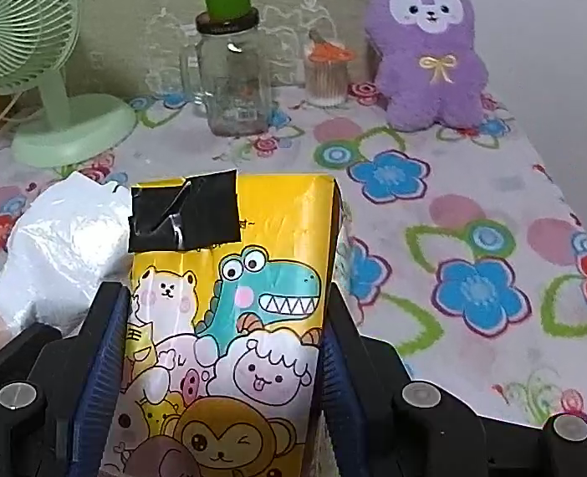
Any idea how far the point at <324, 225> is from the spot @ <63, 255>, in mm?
79 millimetres.
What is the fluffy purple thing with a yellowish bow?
It is a plush toy.
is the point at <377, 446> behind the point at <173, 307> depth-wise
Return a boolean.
False
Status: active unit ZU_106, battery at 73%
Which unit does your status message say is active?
ZU_106
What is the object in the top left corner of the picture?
It is a light green fan.
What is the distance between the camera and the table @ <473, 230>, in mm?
444 millimetres.
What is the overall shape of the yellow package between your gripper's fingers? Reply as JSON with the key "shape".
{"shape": "rectangular"}
